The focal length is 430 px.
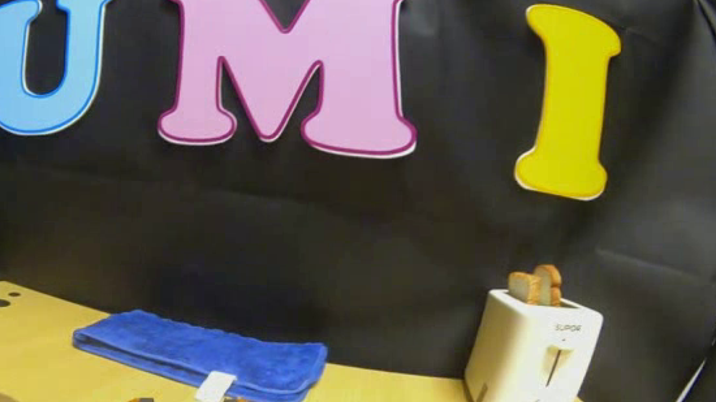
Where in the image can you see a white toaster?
[533,355]

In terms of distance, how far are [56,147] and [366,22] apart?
1.905 feet

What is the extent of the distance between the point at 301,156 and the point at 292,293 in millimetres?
232

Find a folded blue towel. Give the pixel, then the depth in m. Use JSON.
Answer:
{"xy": [199, 355], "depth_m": 0.513}

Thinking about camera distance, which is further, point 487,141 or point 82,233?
point 82,233

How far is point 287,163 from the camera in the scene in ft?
1.931

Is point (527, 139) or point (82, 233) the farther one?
point (82, 233)

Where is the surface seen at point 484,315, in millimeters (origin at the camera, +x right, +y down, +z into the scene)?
(203, 181, 588)

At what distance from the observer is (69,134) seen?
1.938 ft

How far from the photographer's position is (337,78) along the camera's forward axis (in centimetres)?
56.8

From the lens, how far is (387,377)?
1.945ft

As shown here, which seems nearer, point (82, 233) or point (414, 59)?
point (414, 59)

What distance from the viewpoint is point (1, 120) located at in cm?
58.2

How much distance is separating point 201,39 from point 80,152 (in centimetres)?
30.8

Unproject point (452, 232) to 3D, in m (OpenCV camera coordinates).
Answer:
(0.137, 0.046, 0.583)

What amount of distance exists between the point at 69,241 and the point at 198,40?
1.543ft

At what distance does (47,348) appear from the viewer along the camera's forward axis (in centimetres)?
42.9

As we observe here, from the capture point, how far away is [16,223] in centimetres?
61.1

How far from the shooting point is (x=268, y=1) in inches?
22.45
